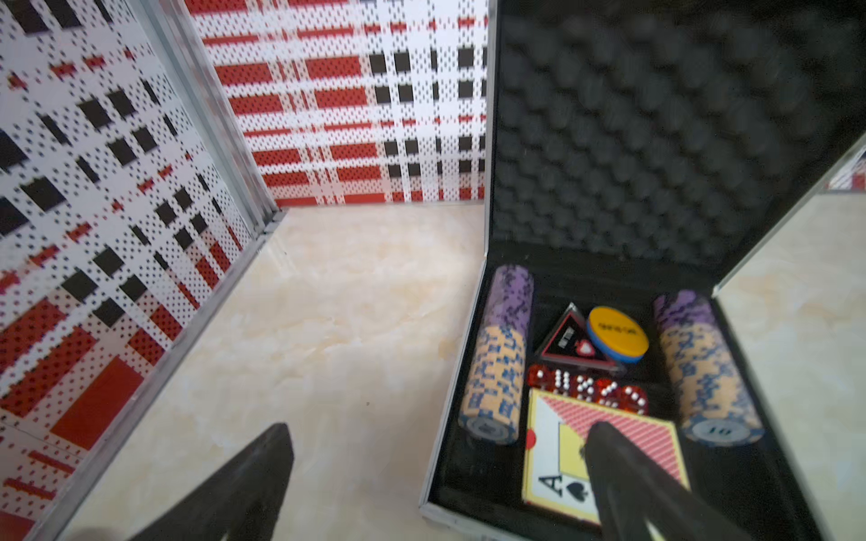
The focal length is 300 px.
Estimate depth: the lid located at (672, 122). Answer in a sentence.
The lid located at (672, 122) has a depth from the camera of 0.198 m.
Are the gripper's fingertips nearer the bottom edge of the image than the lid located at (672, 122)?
Yes.
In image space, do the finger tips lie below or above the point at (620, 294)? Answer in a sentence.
In the frame, the finger tips are below the point at (620, 294).
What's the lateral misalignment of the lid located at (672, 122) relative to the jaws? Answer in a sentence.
To line the gripper up with the lid located at (672, 122), it needs to move 0.156 m right.
